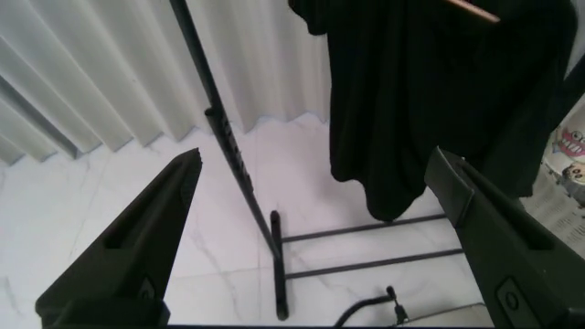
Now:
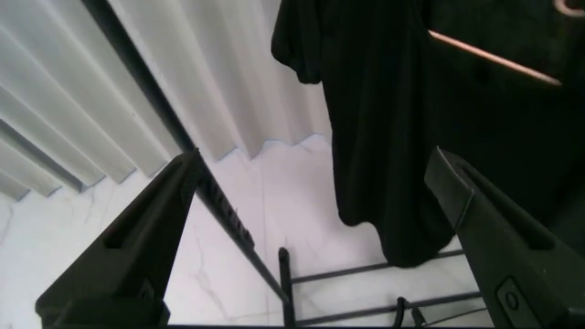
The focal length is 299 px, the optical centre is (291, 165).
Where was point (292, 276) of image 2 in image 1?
[283, 236]
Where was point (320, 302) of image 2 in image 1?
[308, 259]
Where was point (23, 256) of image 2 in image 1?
[18, 216]
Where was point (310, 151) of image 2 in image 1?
[303, 127]
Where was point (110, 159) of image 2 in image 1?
[108, 126]
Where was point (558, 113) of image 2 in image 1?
[505, 38]
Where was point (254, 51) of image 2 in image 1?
[255, 25]
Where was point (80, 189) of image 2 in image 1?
[75, 155]
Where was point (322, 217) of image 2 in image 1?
[311, 186]
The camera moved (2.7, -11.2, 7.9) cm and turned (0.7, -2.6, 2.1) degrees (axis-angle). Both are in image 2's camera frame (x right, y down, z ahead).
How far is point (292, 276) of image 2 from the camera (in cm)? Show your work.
Same point in image 1: (283, 236)
Lens distortion: small
Corrected for the turn = (283, 236) rotated by (-0.7, 2.6, -2.1) degrees = (299, 240)
Parallax in y = 240 - 276 = -36 px
Pixels from centre = 240 - 165 = 75 px
Depth = (focal length × move down - pixels from centre × move ahead) / parallax = (299 × (-11.2) - 75 × 7.9) / (-36) = (-3348.8 - 592.5) / (-36) = -3941.3 / (-36) = 109.5 cm
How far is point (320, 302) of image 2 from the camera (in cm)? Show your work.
Same point in image 1: (308, 259)
Lens distortion: small
Corrected for the turn = (308, 259) rotated by (-0.7, 2.6, -2.1) degrees = (325, 262)
Parallax in y = 262 - 302 = -40 px
Pixels from centre = 262 - 165 = 97 px
Depth = (focal length × move down - pixels from centre × move ahead) / parallax = (299 × (-11.2) - 97 × 7.9) / (-40) = (-3348.8 - 766.3) / (-40) = -4115.1 / (-40) = 102.9 cm
